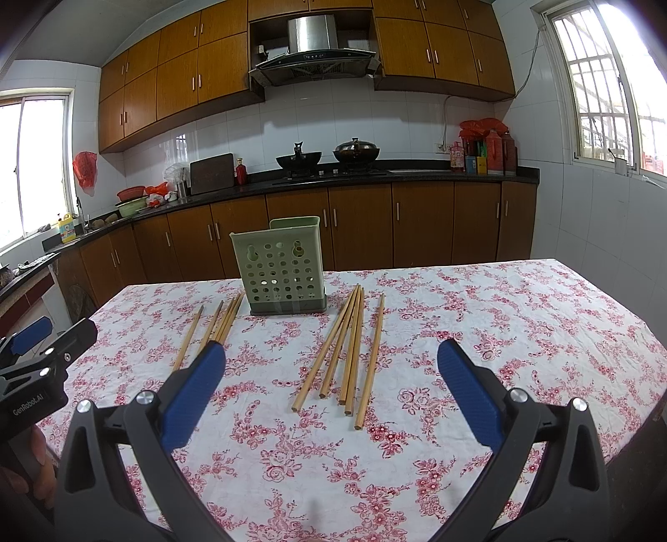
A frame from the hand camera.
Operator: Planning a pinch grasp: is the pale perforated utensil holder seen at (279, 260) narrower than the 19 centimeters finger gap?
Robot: Yes.
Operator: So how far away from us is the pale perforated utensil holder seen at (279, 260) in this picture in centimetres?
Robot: From where the picture was taken, the pale perforated utensil holder seen at (279, 260) is about 37.1 centimeters away.
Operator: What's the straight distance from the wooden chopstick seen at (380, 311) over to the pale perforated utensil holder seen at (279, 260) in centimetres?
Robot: The segment joining the wooden chopstick seen at (380, 311) and the pale perforated utensil holder seen at (279, 260) has a length of 17.3 centimeters.
